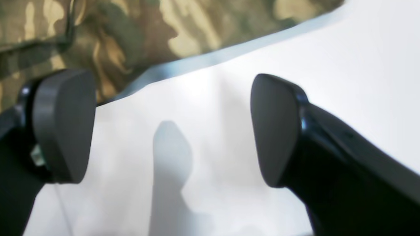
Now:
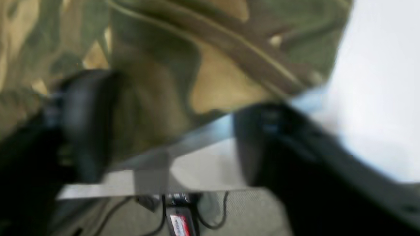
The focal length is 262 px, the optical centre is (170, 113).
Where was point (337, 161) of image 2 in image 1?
on the gripper
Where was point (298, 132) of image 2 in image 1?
on the gripper
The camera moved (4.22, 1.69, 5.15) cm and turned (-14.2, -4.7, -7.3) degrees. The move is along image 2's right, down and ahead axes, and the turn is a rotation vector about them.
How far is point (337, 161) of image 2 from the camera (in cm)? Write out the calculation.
Match in image 1: it moves with the camera, so can't triangulate
Depth: about 6.3 cm
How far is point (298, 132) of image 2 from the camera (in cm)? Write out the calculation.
Match in image 1: it moves with the camera, so can't triangulate
Depth: about 7.5 cm
